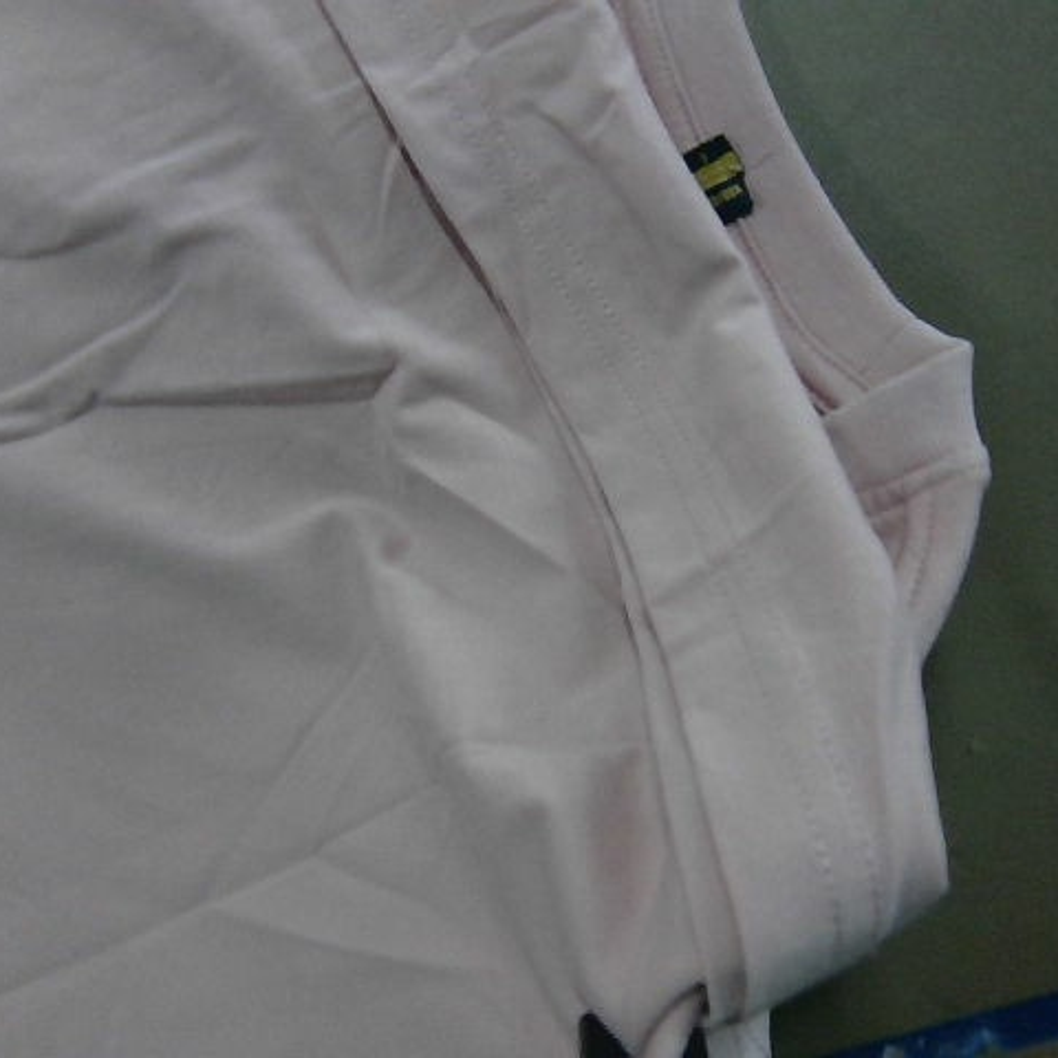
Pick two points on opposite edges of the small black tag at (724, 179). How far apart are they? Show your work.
Actual size ≈ 1.7 cm
Edges: (703, 144), (745, 214)
Size in the image = √((745 - 703)² + (214 - 144)²) = 82 px
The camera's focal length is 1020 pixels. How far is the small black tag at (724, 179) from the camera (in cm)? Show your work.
Depth = focal length × actual size / size in the image = 1020 × 1.7 / 82 = 21.1 cm
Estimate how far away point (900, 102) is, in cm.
20.6
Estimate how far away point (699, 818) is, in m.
0.175
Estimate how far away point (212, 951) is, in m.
0.222
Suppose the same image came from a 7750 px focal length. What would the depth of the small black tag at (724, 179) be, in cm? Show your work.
Depth = focal length × actual size / size in the image = 7750 × 1.7 / 82 = 160.7 cm
